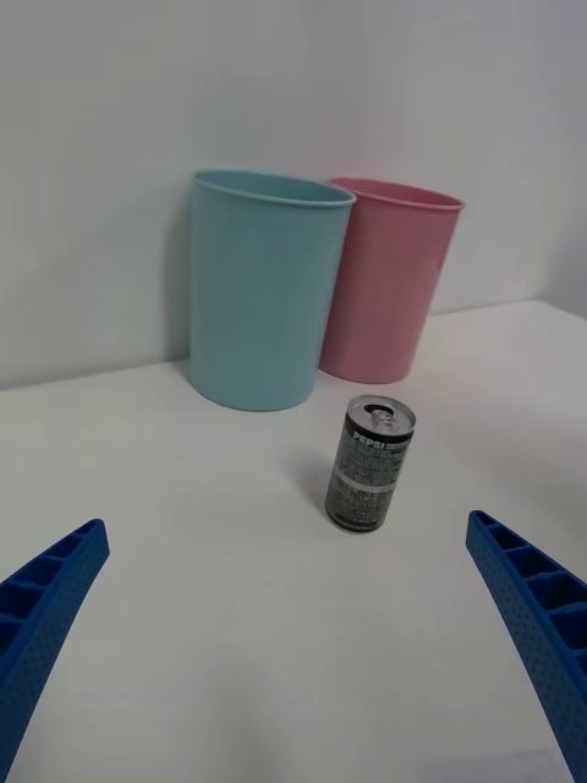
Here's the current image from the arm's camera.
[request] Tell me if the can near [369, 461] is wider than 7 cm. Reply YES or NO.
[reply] NO
